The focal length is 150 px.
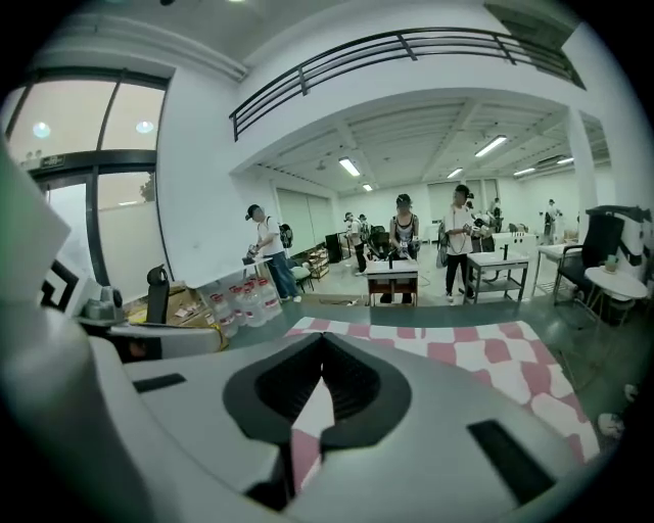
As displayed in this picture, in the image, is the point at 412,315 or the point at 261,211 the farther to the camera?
the point at 261,211

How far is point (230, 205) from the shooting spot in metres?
2.406

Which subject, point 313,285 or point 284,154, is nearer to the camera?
point 284,154

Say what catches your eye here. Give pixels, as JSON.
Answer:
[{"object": "tablecloth", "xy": [461, 347]}]

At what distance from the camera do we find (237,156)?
210.2 cm

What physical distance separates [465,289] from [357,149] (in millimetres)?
2917

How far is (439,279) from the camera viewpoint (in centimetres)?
272.2

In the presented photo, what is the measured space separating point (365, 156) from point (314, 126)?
2.108m

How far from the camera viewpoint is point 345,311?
1.906 m

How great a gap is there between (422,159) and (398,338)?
199.07 inches

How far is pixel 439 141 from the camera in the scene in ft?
7.972

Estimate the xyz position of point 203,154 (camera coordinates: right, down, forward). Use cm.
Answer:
(-197.8, -168.8, 184.4)

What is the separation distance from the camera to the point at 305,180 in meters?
4.487

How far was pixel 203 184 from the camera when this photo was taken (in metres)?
1.937

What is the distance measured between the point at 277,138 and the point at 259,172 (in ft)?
4.629

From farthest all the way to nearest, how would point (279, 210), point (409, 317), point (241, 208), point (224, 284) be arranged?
point (279, 210) → point (241, 208) → point (224, 284) → point (409, 317)

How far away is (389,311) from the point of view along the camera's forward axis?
67.42 inches

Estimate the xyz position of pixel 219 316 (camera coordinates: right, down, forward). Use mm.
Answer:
(-1305, 715, 1618)
